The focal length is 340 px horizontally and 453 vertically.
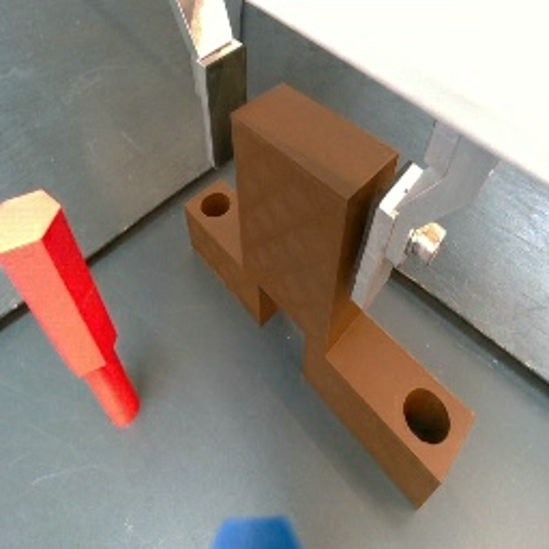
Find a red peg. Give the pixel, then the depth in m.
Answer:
[65,290], 0.114 m

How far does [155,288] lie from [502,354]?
21.2cm

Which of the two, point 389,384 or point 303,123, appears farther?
point 389,384

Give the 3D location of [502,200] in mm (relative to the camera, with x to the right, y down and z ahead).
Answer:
(134, -33, 190)

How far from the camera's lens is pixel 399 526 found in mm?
149

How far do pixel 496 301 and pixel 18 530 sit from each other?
25.5cm

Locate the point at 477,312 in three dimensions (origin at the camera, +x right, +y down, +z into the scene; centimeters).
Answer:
(12.0, 1.5, 19.1)

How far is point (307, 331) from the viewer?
160 millimetres

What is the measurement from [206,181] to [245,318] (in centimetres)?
11.2

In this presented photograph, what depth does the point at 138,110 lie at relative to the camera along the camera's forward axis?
0.248m

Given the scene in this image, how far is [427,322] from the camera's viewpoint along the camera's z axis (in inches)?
8.09

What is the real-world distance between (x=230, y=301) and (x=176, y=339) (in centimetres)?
3.8

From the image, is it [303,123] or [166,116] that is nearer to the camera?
[303,123]

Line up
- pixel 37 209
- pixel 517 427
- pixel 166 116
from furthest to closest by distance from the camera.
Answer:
pixel 166 116
pixel 517 427
pixel 37 209

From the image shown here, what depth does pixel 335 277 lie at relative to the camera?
126mm

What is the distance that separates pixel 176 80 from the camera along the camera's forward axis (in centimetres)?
26.5

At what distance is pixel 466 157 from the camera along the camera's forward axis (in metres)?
0.088

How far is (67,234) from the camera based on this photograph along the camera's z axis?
11.2 cm
